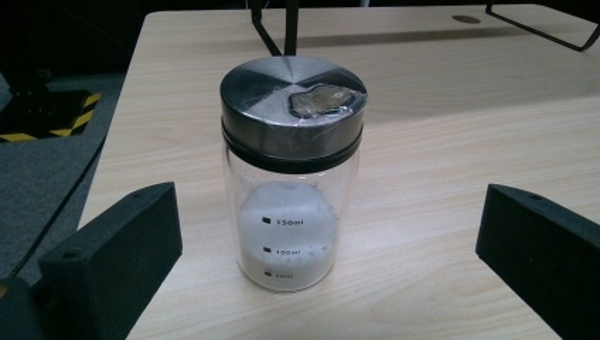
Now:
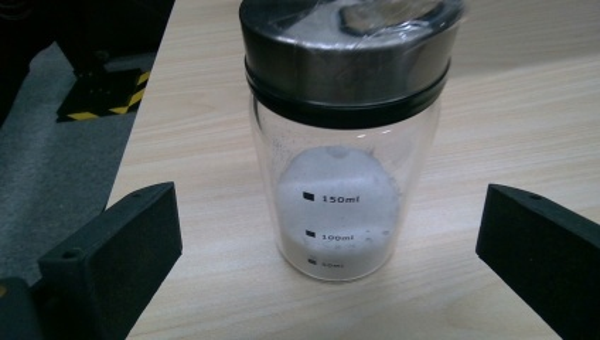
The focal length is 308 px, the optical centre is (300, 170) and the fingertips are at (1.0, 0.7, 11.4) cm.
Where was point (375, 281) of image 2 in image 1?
[318, 289]
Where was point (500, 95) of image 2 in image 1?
[418, 139]
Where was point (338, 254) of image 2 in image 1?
[289, 266]
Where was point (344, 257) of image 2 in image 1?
[293, 268]
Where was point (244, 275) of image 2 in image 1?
[209, 290]
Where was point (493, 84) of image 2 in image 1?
[413, 129]
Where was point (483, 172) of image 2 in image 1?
[403, 200]
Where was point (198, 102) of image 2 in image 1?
[164, 136]
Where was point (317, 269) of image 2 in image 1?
[272, 281]
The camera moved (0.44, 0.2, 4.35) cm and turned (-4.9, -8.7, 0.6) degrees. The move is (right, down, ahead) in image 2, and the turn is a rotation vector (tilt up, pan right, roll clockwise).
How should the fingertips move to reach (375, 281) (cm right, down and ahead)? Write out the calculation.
Same point in image 1: (318, 289)
Lens distortion: small
With the camera's turn undone = (318, 289) rotated by (4.9, 8.7, -0.6) degrees = (366, 261)
Parallax in y = 261 - 281 = -20 px
Pixels from centre = 261 - 170 = 91 px
Depth = (focal length * move down - pixels from centre * move ahead) / parallax = (308 * 0.2 - 91 * 4.35) / (-20) = (61.6 - 395.85) / (-20) = -334.25 / (-20) = 16.7 cm
Right of the camera = (x - centre x) * depth / focal length = (375 - 300) * 16.7 / 308 = 4.1 cm
Down from the camera = (y - centre y) * depth / focal length = (281 - 170) * 16.7 / 308 = 6.0 cm
Offset = (right, down, depth) - fingertips = (4.1, 6.0, 16.7) - (1.0, 0.7, 11.4) = (3.1, 5.3, 5.3) cm
Would closing now pinch that exact spot? no
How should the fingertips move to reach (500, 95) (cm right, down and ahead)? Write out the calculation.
Same point in image 1: (418, 139)
Lens distortion: small
With the camera's turn undone = (418, 139) rotated by (4.9, 8.7, -0.6) degrees = (477, 107)
Parallax in x = 477 - 500 = -23 px
Pixels from centre = 477 - 300 = 177 px
Depth = (focal length * move right - pixels from centre * move ahead) / parallax = (308 * 0.44 - 177 * 4.35) / (-23) = (135.52 - 769.95) / (-23) = -634.43 / (-23) = 27.6 cm
Right of the camera: about 18.1 cm
Down from the camera: about -6.8 cm
Offset = (right, down, depth) - fingertips = (18.1, -6.8, 27.6) - (1.0, 0.7, 11.4) = (17.1, -7.5, 16.2) cm
Would closing now pinch that exact spot? no
